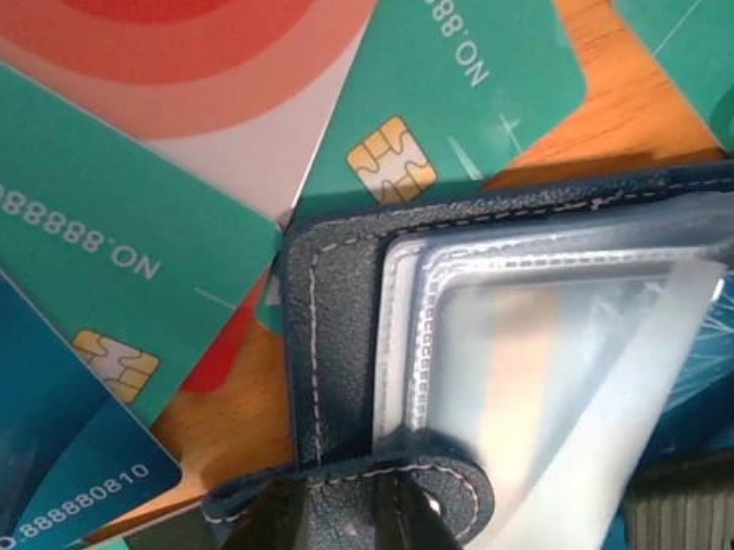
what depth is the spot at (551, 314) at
Close to 90mm.
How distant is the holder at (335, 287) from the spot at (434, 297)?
Around 13mm.
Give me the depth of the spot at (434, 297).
Its depth is about 85mm.
